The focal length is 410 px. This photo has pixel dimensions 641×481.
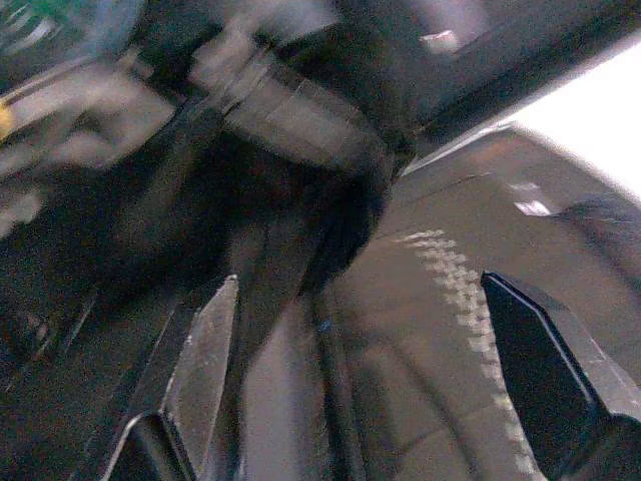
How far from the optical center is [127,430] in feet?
0.208

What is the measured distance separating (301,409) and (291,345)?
2.49 inches

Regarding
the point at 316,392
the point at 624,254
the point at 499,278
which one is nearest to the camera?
the point at 499,278

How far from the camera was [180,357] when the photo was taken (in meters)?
0.075

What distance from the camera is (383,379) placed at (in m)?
0.371

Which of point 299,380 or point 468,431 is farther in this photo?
point 299,380

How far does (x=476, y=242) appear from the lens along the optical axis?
1.265ft

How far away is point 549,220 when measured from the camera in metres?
0.354

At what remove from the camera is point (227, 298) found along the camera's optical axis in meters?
0.105

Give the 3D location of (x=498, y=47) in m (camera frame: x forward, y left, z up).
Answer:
(0.498, -0.220, 0.231)

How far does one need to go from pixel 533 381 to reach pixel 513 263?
0.297 metres

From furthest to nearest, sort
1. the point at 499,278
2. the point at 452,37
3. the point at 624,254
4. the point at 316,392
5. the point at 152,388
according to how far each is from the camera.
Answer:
the point at 452,37
the point at 316,392
the point at 624,254
the point at 499,278
the point at 152,388

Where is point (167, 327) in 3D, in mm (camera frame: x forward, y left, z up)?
(84, 32, -19)

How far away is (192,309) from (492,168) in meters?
0.510

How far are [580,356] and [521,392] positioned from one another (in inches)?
0.81

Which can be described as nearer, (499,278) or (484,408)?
(499,278)

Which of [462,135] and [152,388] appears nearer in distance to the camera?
[152,388]

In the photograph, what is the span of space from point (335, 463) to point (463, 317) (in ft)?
0.532

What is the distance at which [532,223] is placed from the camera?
0.362 metres

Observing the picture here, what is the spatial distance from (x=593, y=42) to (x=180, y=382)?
0.634 m

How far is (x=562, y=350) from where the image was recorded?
0.249 feet

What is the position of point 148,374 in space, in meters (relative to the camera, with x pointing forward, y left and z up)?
(0.073, 0.031, -0.025)

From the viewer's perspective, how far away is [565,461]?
0.073 meters
